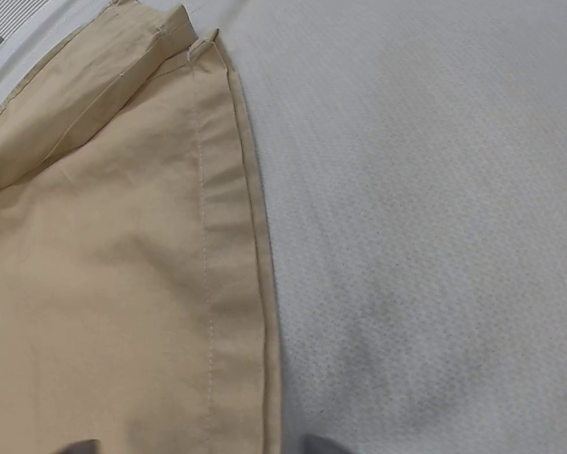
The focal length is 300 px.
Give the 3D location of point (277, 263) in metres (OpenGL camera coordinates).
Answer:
(-0.002, -0.012, -0.103)

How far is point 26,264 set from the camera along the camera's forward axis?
140 millimetres

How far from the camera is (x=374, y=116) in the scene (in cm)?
12.1

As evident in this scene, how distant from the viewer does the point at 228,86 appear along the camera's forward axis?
15.2cm

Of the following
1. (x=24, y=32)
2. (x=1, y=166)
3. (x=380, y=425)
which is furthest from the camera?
(x=24, y=32)

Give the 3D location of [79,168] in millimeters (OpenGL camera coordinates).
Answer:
(-123, 42, -161)

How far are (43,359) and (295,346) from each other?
126mm

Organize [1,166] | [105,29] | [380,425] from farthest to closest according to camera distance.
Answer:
1. [105,29]
2. [1,166]
3. [380,425]

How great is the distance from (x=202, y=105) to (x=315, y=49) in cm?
6.4

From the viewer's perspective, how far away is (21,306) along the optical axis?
12.6cm

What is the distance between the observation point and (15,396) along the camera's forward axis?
101mm

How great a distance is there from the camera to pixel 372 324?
0.286 ft

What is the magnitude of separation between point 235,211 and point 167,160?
0.052 meters

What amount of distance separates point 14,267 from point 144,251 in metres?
0.114

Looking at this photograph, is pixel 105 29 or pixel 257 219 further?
pixel 105 29

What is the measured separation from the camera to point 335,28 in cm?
15.3

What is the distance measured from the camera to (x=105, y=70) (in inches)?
6.38

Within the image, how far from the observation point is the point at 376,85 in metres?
0.128

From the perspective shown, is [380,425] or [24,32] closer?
[380,425]

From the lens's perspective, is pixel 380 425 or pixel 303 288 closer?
pixel 380 425

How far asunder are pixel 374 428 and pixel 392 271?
46 millimetres

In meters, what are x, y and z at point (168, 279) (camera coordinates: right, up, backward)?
(-0.044, -0.020, -0.110)

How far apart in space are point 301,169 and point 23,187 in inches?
7.60
